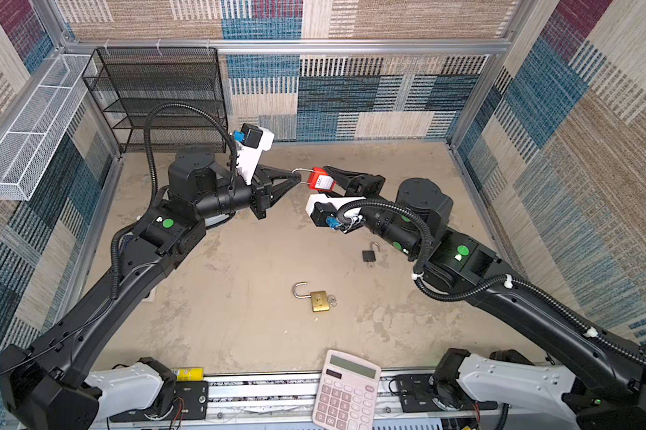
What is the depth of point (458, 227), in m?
1.021
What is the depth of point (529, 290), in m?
0.452
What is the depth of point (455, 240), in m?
0.507
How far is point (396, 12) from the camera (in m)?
0.935
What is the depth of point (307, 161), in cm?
120.0
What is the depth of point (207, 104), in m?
1.150
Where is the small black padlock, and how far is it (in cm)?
(365, 257), 95.5 cm
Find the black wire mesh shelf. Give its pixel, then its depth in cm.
(128, 81), 106.2 cm
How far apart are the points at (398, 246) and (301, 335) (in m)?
0.412
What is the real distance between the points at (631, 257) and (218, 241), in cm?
88.9
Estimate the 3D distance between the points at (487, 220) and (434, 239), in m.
0.760
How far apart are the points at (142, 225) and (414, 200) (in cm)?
38.1
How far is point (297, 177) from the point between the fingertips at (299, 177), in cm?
0.7
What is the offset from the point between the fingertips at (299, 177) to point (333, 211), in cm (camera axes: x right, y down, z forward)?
5.6, 5.7, -3.4
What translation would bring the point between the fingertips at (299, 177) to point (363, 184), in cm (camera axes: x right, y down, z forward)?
9.6, 1.1, -8.1
